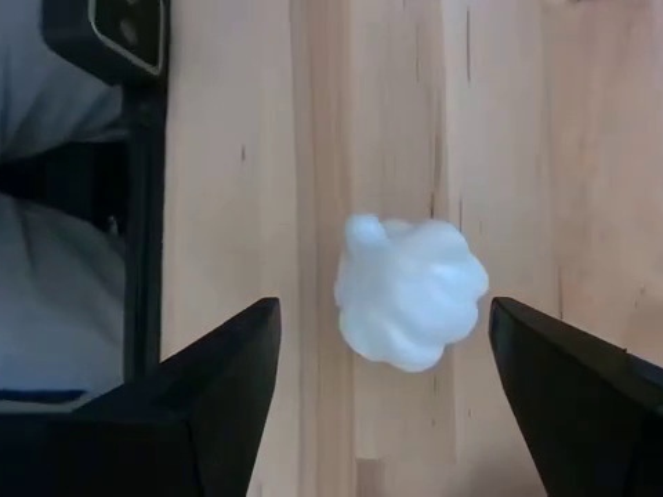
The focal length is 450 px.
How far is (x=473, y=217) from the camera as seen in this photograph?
0.642ft

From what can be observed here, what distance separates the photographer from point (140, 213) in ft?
0.761

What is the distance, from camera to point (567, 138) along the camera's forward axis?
0.189 m

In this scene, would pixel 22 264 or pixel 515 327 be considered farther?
pixel 22 264

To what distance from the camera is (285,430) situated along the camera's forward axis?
20.9cm

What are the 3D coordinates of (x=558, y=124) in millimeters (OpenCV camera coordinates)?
(99, -54, 190)

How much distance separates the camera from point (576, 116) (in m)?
0.188

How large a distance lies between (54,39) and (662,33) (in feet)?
0.841

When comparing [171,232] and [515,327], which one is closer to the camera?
[515,327]

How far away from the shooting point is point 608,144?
0.605 ft

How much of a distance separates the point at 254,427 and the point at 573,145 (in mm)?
175

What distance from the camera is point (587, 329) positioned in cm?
18.1

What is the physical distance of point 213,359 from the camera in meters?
0.074

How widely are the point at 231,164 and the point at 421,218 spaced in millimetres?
98

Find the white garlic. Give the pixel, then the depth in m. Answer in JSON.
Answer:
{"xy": [408, 293], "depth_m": 0.151}

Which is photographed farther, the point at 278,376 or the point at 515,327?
the point at 278,376

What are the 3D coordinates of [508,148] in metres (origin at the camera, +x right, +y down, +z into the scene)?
(0.079, -0.044, 0.194)

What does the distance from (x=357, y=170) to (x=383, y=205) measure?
0.021m
